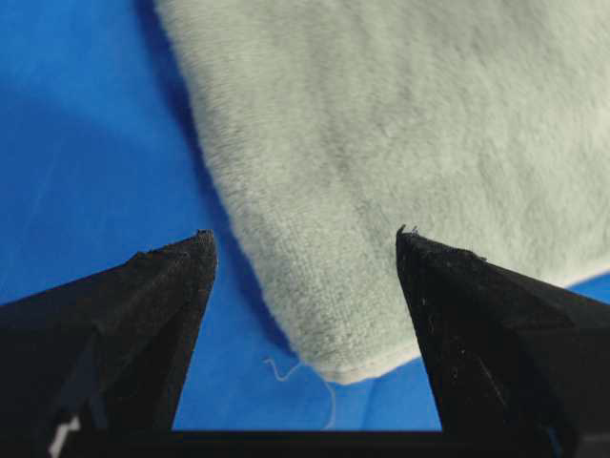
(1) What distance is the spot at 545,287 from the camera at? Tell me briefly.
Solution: It's roughly 0.115 meters from the lens.
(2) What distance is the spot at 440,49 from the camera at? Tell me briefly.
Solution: It's roughly 0.294 meters from the lens.
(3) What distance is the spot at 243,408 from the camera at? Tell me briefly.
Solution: It's roughly 0.278 meters from the lens.
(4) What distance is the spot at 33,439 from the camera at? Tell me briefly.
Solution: It's roughly 0.083 meters from the lens.
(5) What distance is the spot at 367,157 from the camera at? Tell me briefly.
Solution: It's roughly 0.275 meters from the lens.
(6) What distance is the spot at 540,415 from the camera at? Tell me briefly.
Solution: It's roughly 0.090 meters from the lens.
